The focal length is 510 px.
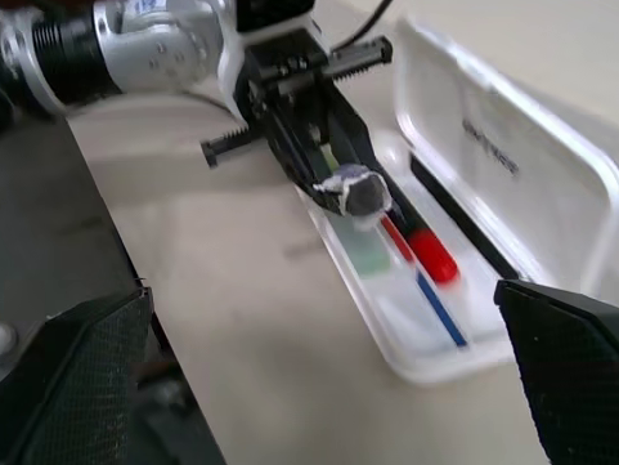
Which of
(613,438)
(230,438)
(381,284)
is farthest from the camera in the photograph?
(381,284)

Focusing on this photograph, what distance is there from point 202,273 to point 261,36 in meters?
0.135

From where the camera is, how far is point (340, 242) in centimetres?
30.6

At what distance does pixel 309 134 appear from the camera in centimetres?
27.3

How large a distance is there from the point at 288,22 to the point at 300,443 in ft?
0.687

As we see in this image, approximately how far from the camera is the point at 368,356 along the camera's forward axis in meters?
0.250

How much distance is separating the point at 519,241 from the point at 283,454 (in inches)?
7.03

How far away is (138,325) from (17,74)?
0.277 metres

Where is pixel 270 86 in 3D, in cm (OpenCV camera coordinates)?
(-2.0, -7.5, 26.4)

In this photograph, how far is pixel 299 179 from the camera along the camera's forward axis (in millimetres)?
269

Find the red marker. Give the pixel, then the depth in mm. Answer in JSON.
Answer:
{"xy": [427, 253], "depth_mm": 288}

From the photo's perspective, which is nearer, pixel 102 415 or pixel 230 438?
pixel 102 415

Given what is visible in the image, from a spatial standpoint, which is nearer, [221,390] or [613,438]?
[613,438]

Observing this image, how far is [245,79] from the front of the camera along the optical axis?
28.0 cm

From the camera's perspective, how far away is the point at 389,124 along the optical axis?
0.404 metres

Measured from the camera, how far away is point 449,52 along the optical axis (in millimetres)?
300

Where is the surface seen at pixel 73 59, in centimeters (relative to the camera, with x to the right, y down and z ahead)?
(-14.3, -10.5, 30.4)

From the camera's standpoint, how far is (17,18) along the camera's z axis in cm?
30.4
